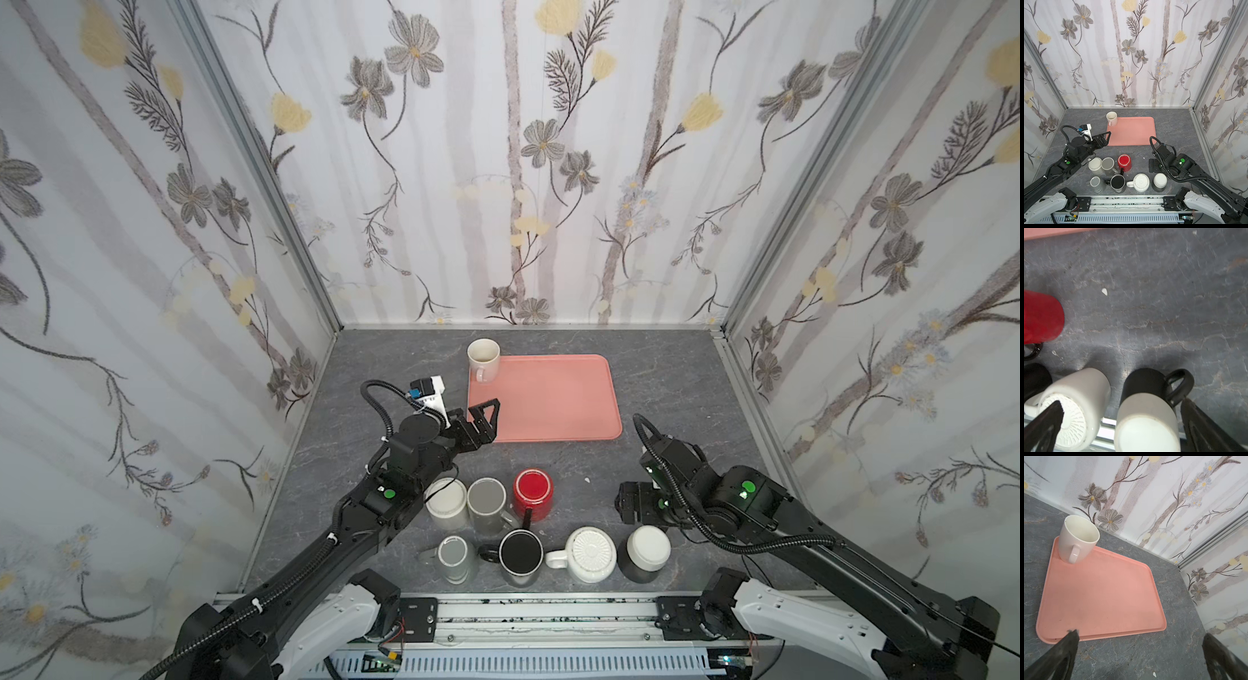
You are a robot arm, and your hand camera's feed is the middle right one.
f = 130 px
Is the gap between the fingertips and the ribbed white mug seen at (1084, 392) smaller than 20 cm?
yes
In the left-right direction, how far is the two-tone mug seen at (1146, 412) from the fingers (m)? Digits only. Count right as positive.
+0.027
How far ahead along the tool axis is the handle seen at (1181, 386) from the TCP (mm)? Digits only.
52
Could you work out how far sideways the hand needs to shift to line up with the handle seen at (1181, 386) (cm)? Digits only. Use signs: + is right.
+7.7
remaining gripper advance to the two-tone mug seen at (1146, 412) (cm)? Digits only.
2.1
